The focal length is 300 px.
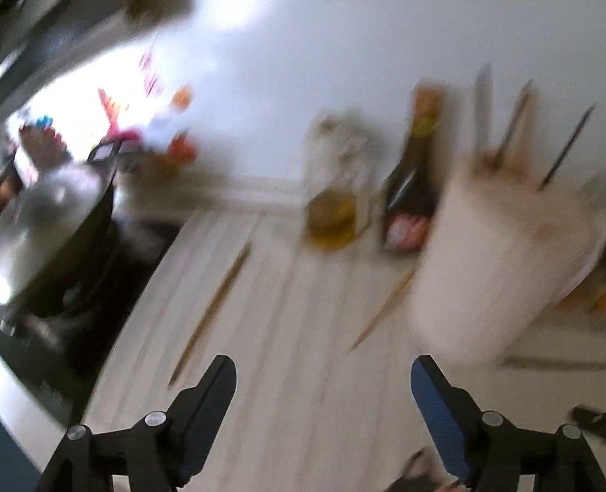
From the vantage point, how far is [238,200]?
0.496 metres

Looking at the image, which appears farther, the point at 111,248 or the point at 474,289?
the point at 111,248

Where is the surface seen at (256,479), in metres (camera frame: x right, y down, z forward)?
(-0.051, 0.229, 0.223)

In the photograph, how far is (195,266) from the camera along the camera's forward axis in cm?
41.5

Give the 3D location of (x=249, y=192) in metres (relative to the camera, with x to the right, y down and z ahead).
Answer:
(-0.089, -0.091, 0.484)

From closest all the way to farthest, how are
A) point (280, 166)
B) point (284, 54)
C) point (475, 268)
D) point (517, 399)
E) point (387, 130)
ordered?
point (475, 268) < point (517, 399) < point (284, 54) < point (387, 130) < point (280, 166)

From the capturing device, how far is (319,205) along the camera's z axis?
38.3 cm

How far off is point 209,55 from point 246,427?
45.6 cm

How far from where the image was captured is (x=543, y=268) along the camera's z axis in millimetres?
172

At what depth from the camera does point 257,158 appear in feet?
1.453

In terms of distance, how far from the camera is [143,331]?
0.346m

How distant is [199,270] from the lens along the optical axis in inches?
16.14

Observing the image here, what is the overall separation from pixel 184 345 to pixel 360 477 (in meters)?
0.255

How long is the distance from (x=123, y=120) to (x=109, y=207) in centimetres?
20.9

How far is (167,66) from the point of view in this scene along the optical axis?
0.343 m

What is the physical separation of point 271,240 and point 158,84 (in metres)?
0.311

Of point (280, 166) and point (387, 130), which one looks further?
point (280, 166)

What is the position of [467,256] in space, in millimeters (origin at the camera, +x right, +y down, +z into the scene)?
(132, 6, 212)

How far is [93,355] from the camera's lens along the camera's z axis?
0.317 m

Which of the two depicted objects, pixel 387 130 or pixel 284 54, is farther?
pixel 387 130

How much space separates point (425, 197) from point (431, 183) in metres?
0.020

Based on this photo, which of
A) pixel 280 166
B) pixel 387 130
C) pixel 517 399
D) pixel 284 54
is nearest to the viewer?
pixel 517 399

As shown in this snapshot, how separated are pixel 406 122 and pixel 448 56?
4.17 inches
